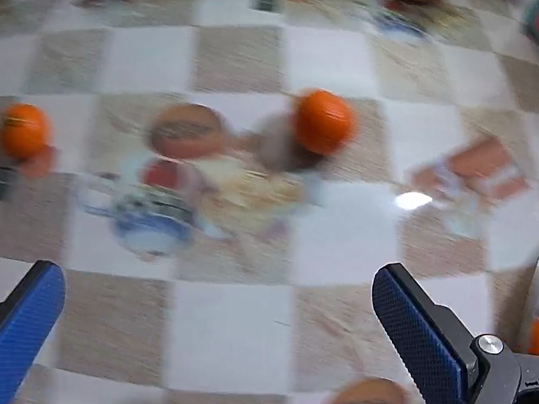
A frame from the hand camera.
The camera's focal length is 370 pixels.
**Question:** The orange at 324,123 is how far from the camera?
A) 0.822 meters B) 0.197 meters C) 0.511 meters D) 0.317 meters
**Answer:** B) 0.197 meters

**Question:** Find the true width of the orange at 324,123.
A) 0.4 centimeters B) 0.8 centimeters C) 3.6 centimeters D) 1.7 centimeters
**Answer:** C) 3.6 centimeters

